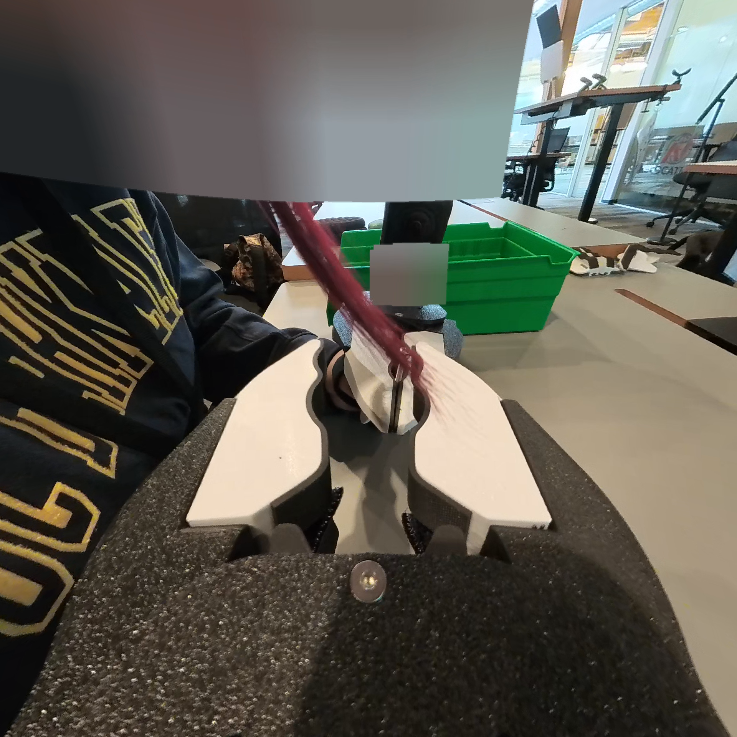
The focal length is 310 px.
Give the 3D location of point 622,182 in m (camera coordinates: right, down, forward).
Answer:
(3.763, -2.760, 4.589)

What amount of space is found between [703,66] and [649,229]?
6.626 ft

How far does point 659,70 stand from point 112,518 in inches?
256.10

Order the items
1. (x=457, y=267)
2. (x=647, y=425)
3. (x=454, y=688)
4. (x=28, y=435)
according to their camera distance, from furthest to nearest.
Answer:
1. (x=457, y=267)
2. (x=647, y=425)
3. (x=28, y=435)
4. (x=454, y=688)

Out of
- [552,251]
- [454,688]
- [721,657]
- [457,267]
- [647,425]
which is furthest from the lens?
[552,251]

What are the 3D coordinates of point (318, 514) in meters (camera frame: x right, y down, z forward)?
(-0.012, 0.035, 0.075)

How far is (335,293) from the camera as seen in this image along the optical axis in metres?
0.085

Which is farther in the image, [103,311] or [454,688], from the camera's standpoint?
[103,311]

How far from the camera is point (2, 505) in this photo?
0.102 m

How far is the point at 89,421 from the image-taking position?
0.143 meters

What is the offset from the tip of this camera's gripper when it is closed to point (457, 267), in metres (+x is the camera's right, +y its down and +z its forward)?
(0.101, -0.105, 0.209)

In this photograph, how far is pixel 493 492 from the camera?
2.60 inches

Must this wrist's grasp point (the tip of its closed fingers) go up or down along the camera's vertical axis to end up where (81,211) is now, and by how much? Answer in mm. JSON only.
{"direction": "up", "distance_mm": 79}

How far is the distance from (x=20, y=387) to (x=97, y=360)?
0.037 metres

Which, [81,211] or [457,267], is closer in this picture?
[81,211]

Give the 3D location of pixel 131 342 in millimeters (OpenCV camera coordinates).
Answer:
(-139, -15, 182)

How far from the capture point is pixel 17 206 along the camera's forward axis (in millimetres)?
147

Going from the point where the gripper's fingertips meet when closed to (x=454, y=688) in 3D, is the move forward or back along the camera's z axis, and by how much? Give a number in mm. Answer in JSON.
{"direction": "back", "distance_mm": 104}

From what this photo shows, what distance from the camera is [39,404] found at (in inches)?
4.98

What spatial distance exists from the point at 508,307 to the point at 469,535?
37.4cm

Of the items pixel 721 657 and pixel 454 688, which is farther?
pixel 721 657

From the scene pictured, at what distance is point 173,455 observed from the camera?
7.4 cm

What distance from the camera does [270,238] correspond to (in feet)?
4.451

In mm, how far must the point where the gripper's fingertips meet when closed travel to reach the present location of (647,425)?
283

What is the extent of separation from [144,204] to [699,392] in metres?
0.528

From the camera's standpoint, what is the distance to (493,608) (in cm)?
4.5
